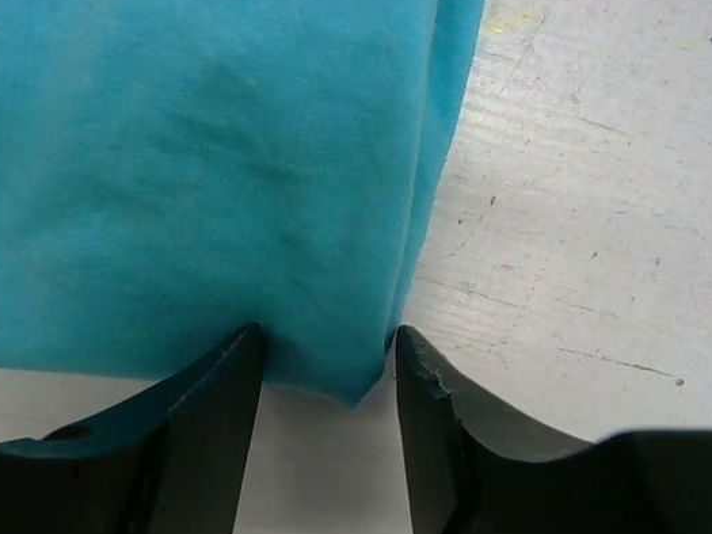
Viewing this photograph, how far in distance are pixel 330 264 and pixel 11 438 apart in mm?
111

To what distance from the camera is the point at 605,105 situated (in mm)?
142

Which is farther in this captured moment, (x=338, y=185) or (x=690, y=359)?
(x=690, y=359)

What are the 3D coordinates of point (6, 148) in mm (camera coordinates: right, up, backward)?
(-82, 28, -123)

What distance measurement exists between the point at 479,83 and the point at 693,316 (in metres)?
0.096

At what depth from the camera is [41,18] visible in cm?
11.6

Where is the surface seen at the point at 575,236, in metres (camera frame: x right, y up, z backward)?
(0.062, 0.009, -0.150)

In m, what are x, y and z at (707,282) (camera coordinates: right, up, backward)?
(0.104, -0.005, -0.156)

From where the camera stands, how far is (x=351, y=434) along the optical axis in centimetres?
16.1

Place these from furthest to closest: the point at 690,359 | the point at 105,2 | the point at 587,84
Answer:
the point at 690,359 > the point at 587,84 > the point at 105,2

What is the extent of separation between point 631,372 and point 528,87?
0.091 metres

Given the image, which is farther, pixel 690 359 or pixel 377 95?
pixel 690 359

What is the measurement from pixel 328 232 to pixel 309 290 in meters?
0.016

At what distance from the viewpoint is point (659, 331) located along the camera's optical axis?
0.159 metres

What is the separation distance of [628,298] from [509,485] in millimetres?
123

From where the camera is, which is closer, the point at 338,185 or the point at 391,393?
the point at 338,185

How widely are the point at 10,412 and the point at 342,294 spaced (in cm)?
10.5

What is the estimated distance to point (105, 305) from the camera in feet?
0.437

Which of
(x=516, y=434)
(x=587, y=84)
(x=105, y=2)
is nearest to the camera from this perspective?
(x=516, y=434)

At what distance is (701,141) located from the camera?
0.479 feet

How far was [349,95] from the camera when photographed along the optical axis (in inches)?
4.82

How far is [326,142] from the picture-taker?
4.94 inches

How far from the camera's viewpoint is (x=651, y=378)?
0.535ft
